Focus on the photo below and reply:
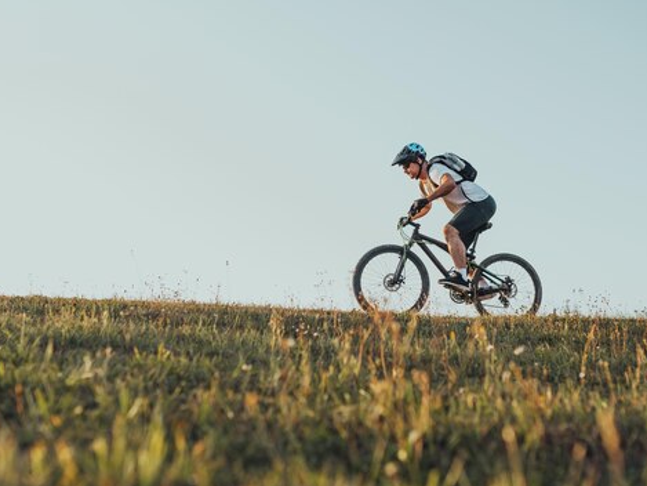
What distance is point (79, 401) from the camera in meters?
4.44

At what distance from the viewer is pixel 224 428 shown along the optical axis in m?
4.12

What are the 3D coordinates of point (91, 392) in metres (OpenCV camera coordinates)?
(-1.51, 0.98, 4.70)

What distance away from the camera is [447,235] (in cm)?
1151

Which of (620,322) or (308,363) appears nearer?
(308,363)

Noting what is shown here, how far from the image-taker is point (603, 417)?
341cm

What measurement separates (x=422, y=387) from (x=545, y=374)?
2.21 metres

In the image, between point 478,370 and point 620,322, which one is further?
point 620,322

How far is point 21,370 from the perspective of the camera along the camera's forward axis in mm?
4992

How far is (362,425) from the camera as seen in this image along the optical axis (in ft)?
13.8

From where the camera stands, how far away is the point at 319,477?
10.2 ft

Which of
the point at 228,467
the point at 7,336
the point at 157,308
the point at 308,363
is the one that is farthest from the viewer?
the point at 157,308

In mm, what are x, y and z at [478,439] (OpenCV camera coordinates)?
(884, 1124, 4038)

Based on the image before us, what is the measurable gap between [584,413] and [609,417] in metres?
1.28

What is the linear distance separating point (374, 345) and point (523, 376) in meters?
1.55

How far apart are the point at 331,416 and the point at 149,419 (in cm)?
108

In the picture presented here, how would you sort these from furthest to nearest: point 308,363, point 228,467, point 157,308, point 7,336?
point 157,308 > point 7,336 > point 308,363 > point 228,467

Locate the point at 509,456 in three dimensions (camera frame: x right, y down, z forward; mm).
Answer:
(1020, 1168, 3860)

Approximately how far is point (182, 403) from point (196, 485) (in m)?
1.53

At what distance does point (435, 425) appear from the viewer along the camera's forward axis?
4.16 m

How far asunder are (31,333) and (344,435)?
156 inches

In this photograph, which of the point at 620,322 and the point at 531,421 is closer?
the point at 531,421

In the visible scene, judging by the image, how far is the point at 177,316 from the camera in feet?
29.4
